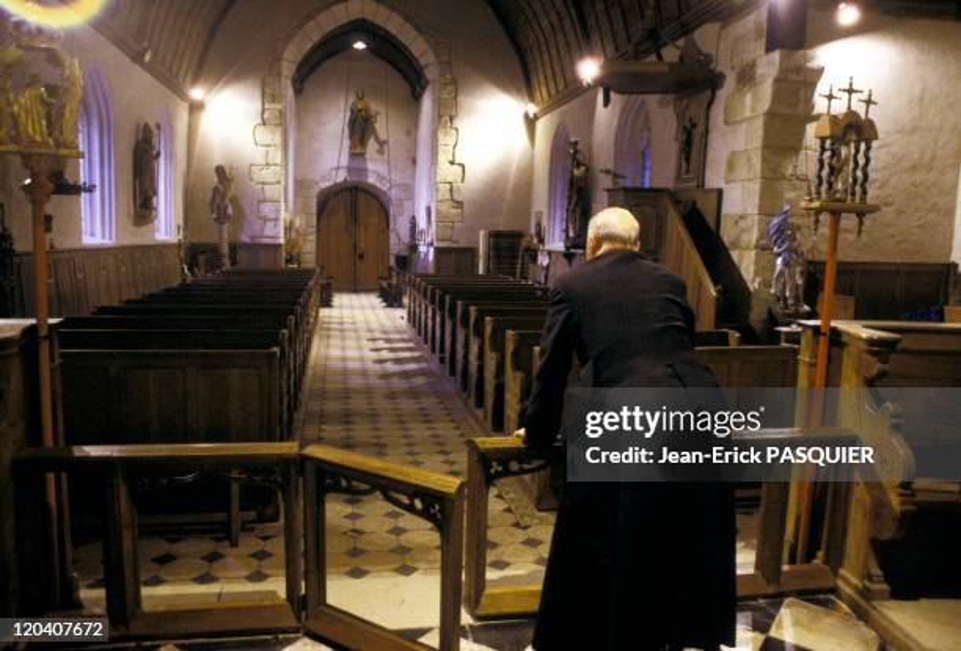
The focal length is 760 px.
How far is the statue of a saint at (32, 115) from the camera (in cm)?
278.7
